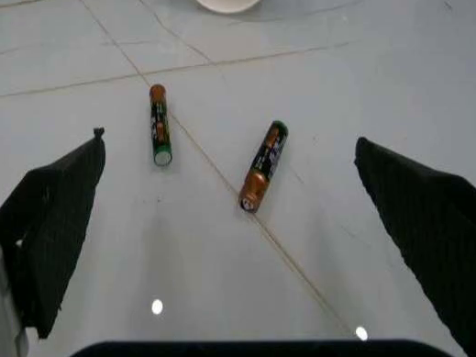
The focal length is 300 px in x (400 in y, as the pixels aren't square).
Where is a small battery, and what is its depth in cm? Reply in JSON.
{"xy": [263, 166], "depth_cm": 14.5}
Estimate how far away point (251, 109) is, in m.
0.18
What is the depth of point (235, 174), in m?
0.16
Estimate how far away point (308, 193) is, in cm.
14.9
